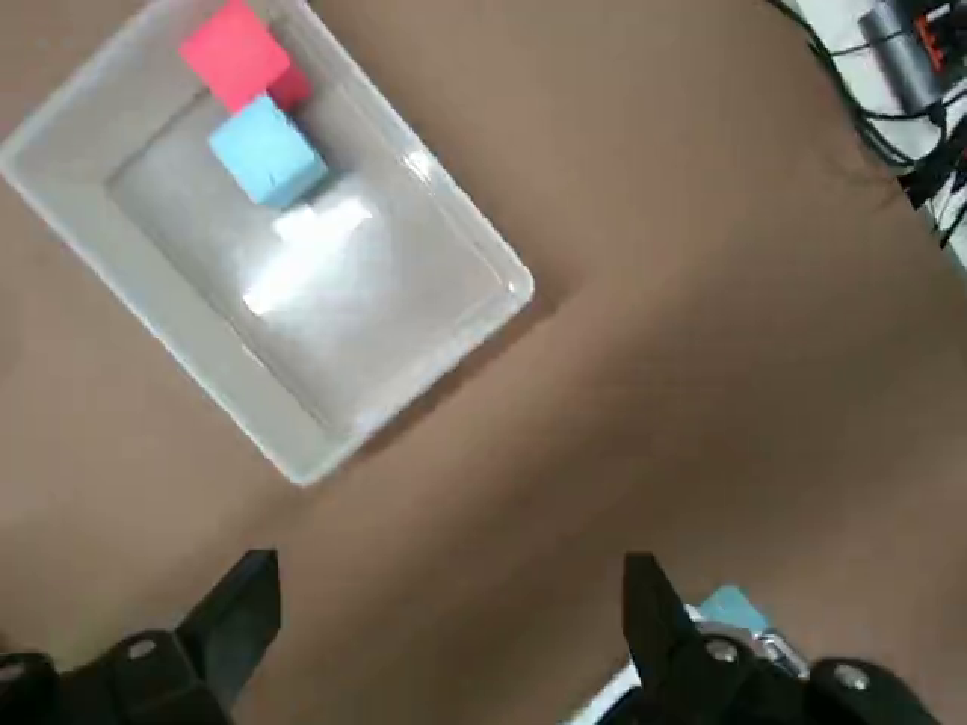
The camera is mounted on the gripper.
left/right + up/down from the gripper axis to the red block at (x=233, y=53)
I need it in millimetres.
186 millimetres left; 250 millimetres up

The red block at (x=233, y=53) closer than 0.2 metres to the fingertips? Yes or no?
no

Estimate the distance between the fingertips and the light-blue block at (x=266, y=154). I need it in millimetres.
around 397 millimetres

